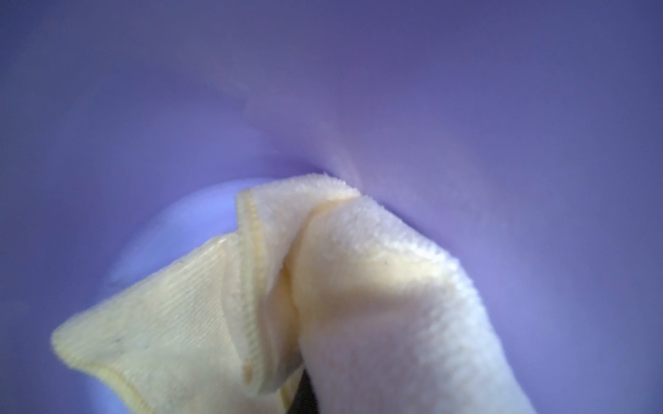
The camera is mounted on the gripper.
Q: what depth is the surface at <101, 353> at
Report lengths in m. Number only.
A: 0.094
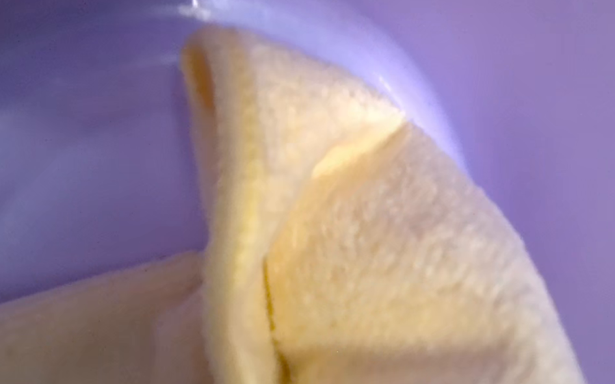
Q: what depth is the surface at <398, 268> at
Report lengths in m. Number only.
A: 0.066
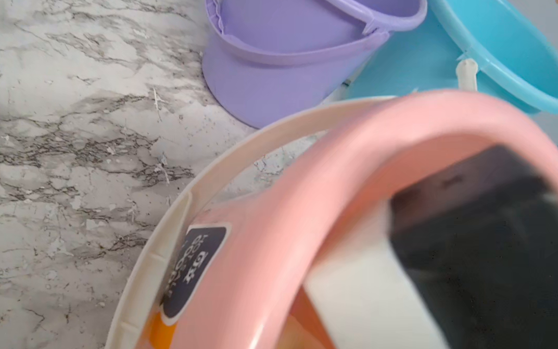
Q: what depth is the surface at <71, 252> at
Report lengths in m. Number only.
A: 0.256
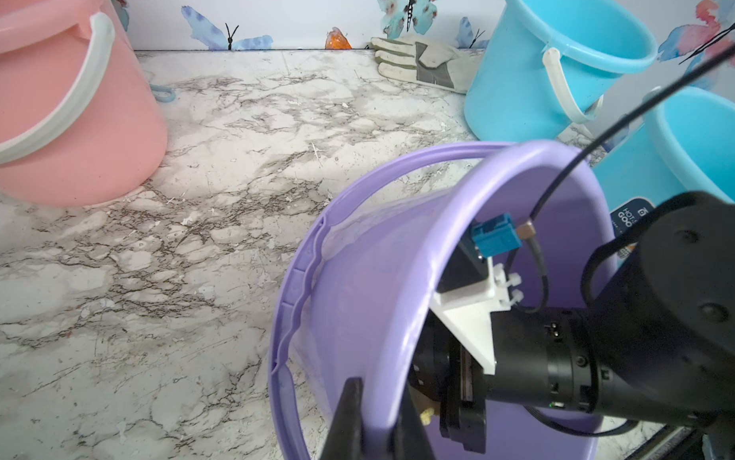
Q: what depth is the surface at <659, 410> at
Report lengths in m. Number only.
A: 0.129
